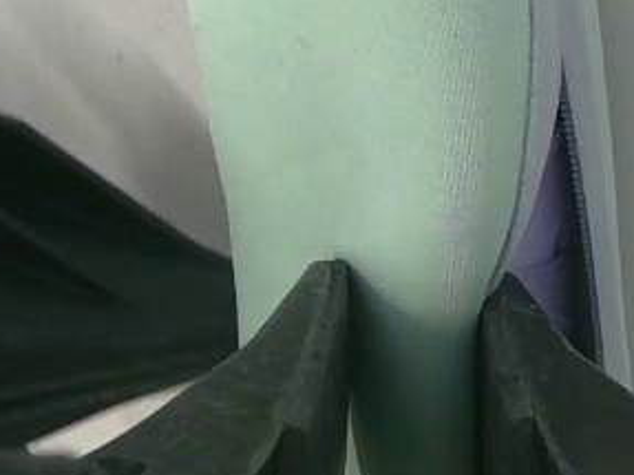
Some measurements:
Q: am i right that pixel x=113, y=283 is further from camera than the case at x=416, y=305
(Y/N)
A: Y
